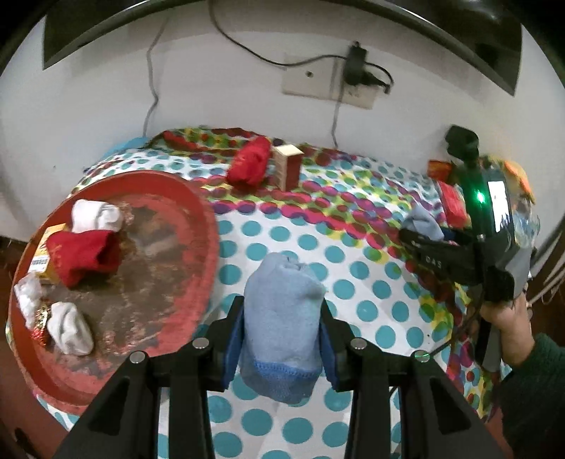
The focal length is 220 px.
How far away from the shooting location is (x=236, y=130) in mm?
379

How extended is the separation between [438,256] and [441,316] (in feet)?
0.268

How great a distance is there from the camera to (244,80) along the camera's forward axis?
30.3 cm

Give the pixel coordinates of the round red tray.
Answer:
[198,282]

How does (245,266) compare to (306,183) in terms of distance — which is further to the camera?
(306,183)

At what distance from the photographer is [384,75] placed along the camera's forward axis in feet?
0.881

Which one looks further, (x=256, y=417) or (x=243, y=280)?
(x=243, y=280)

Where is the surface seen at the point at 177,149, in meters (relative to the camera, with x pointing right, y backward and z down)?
(-0.209, -0.380, -0.194)

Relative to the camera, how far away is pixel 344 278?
0.223m

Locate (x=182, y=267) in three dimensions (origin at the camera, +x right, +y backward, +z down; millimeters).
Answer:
(-102, -213, 25)

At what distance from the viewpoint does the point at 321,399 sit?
0.142 metres

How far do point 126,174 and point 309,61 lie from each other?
349 mm

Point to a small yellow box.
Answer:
[44, 254]

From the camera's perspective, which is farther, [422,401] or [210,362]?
[210,362]

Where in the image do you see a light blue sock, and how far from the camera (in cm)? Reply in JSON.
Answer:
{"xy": [282, 317], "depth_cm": 8.8}

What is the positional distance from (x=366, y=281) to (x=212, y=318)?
16.4 cm

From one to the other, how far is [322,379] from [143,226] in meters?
0.269

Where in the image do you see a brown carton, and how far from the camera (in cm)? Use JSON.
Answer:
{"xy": [288, 165], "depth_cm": 27.5}

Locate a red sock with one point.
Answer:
(82,255)

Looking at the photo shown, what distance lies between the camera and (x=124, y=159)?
0.313 meters

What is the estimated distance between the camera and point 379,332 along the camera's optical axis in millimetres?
184

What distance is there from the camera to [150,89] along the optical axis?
293 millimetres
